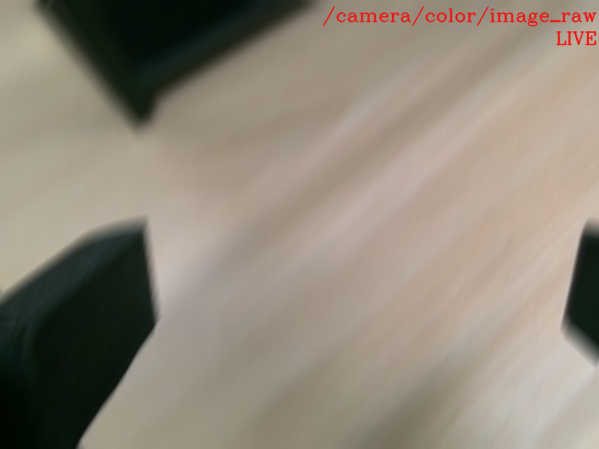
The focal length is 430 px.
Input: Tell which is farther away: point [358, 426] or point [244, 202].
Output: point [244, 202]
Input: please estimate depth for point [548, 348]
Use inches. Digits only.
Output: 6.9
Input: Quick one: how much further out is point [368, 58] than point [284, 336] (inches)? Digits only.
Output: 2.4
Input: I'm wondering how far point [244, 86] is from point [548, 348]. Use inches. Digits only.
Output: 7.9
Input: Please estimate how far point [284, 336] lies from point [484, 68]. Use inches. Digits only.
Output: 7.2
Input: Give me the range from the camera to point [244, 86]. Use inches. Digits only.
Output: 9.7
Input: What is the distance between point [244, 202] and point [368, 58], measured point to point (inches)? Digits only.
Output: 4.5
